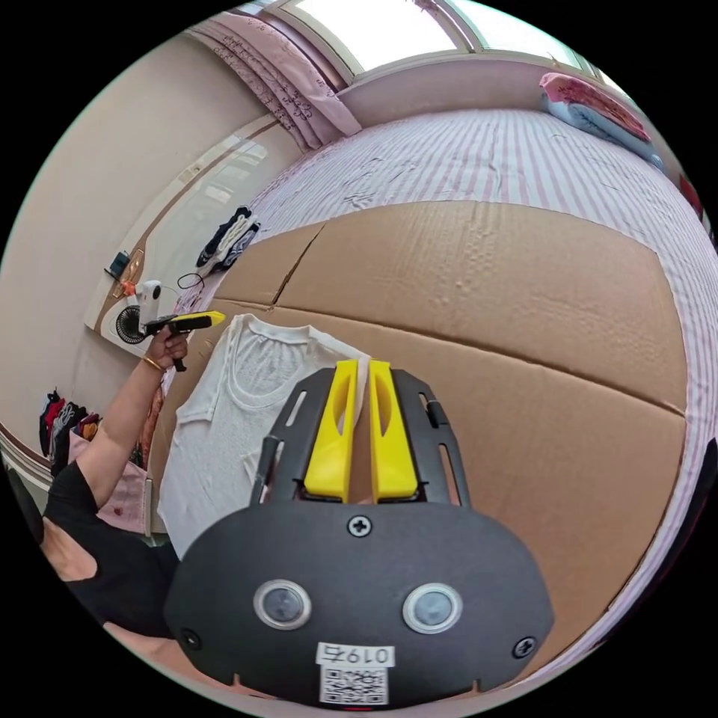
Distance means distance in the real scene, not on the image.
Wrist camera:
distance from the spot at x=418, y=319 to the spot at x=502, y=508 - 23 cm
the spot at x=460, y=222 depth (from camera) - 28 cm
the spot at x=440, y=286 depth estimate - 26 cm
